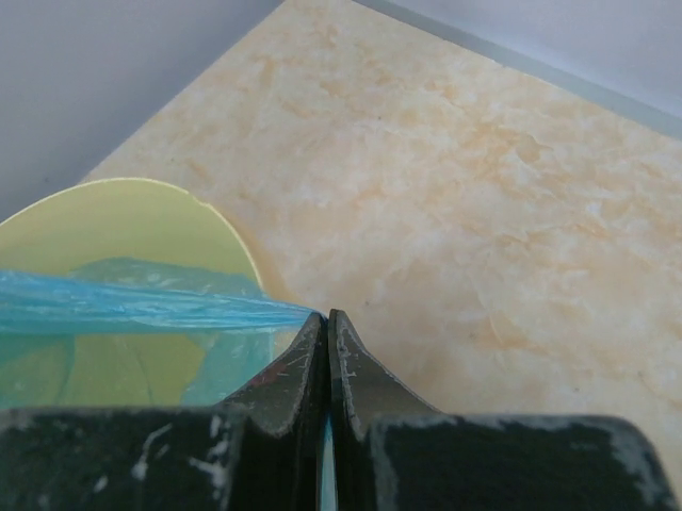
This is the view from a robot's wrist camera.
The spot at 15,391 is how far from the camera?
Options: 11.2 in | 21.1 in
11.2 in
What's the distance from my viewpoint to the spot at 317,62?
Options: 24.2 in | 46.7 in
24.2 in
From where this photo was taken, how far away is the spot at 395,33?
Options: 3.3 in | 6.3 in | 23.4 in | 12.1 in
23.4 in
